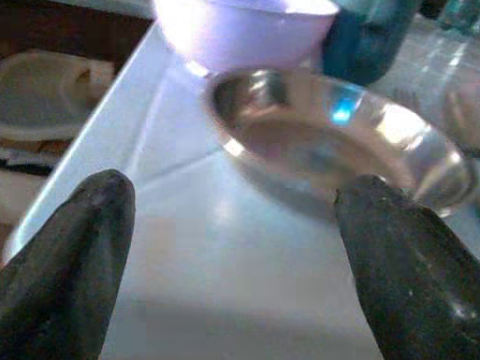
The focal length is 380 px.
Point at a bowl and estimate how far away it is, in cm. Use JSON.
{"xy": [225, 21], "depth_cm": 25.9}
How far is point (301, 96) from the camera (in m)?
0.27
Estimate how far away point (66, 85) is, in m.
1.08
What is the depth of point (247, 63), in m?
0.28
